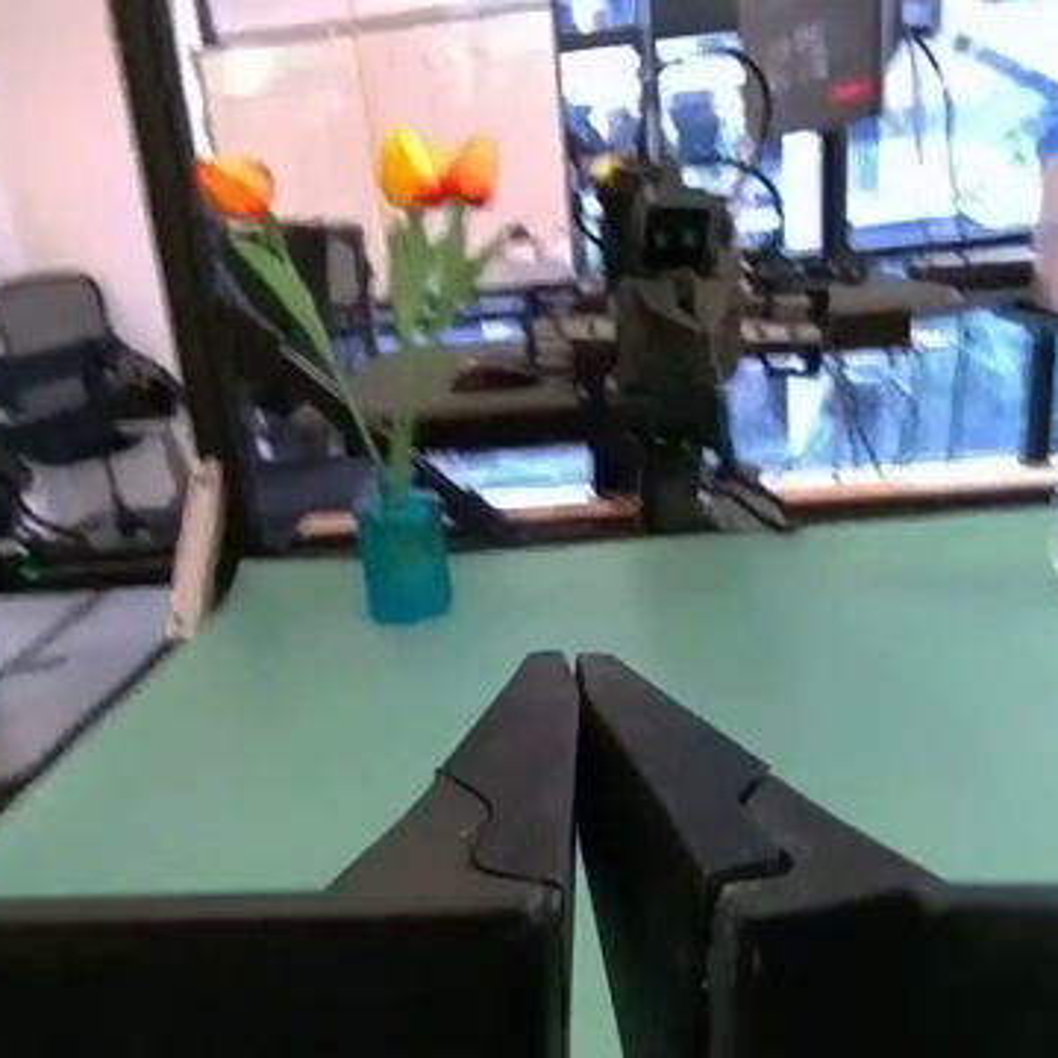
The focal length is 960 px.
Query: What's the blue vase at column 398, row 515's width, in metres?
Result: That'd be about 0.058 metres.
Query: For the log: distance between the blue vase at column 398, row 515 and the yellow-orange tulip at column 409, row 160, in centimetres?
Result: Close to 23.2 centimetres.
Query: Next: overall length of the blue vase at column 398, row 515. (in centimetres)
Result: Looks like 9.1 centimetres.
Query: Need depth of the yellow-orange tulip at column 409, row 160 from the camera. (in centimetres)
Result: I'd say 55.3 centimetres.
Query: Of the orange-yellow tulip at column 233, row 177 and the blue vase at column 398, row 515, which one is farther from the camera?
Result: I'd go with the blue vase.
